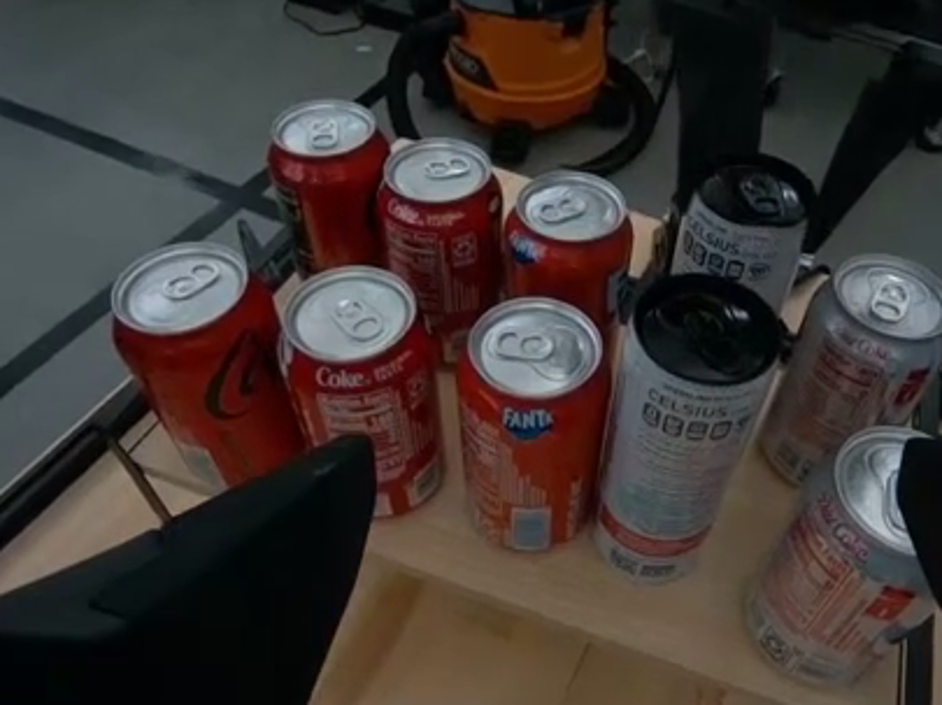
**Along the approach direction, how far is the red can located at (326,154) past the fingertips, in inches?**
It's 11.7 inches.

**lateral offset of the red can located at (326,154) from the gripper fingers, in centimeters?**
Approximately 13.9 centimeters to the left.

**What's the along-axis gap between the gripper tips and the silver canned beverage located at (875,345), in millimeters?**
216 millimeters ahead.

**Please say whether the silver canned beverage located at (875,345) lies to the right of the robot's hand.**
Yes

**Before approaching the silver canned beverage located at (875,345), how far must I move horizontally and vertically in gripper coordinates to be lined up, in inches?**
Move the gripper 4.7 inches to the right and 2.3 inches down.

